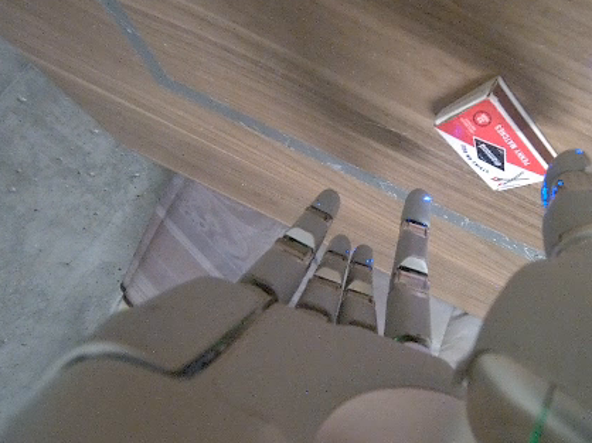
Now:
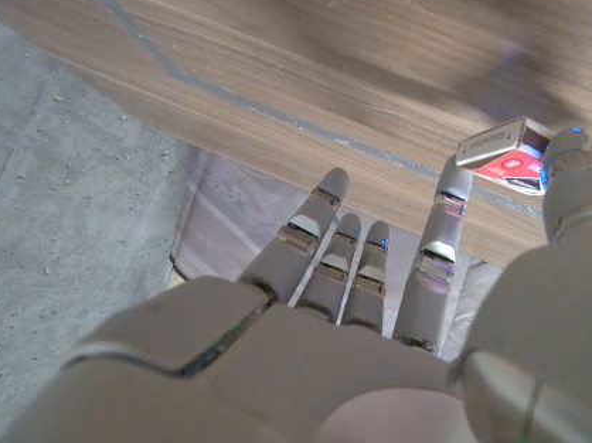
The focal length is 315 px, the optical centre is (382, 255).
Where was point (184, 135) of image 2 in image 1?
[161, 156]
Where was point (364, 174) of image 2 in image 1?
[353, 206]
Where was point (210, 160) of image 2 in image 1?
[185, 186]
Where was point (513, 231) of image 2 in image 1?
[503, 277]
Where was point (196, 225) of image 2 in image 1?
[157, 253]
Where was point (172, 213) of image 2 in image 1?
[132, 239]
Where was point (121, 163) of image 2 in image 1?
[82, 178]
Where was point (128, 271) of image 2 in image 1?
[67, 299]
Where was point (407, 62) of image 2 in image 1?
[422, 69]
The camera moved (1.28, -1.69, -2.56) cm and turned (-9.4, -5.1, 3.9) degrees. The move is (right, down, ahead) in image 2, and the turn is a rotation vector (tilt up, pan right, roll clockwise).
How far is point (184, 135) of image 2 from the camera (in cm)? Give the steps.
In image 1: (161, 156)
Lens distortion: small, but non-square pixels can throw off triangulation
Estimated depth ~ 47.9 cm
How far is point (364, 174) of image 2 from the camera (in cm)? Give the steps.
In image 1: (353, 206)
Lens distortion: small, but non-square pixels can throw off triangulation
Estimated depth ~ 33.9 cm
